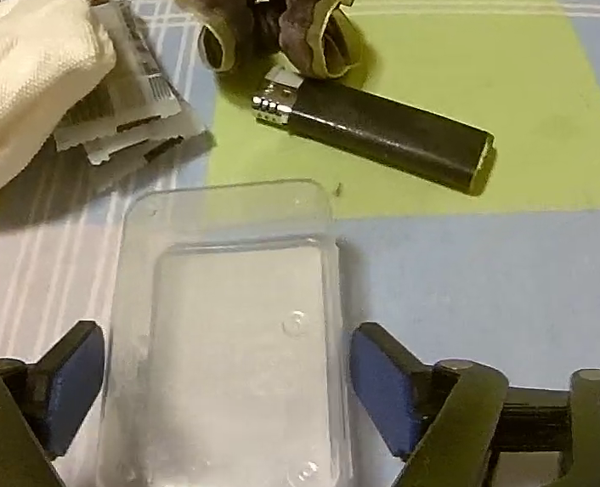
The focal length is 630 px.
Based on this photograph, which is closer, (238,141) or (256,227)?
(256,227)

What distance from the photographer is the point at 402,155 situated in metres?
0.203

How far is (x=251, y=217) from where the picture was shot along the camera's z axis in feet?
0.652

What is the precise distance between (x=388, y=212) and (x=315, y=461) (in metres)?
0.088

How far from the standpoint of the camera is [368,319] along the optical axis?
0.182 metres

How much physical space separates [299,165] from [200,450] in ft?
0.339

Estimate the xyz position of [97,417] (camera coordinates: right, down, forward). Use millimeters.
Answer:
(-54, 49, 164)

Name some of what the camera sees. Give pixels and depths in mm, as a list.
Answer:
- lighter (378, 127): 206 mm
- tray (229, 360): 173 mm

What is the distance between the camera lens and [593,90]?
0.223 meters

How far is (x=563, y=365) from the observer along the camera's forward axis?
171 millimetres

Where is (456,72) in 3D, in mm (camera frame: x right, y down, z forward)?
(60, -63, 231)

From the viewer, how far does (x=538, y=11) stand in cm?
24.7

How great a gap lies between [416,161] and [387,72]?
0.049 metres

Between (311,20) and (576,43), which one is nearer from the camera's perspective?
(311,20)

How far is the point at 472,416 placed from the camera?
0.085 metres

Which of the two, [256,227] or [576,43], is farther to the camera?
[576,43]

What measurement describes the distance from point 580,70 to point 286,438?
0.590 ft

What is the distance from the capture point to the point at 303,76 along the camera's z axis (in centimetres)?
22.0
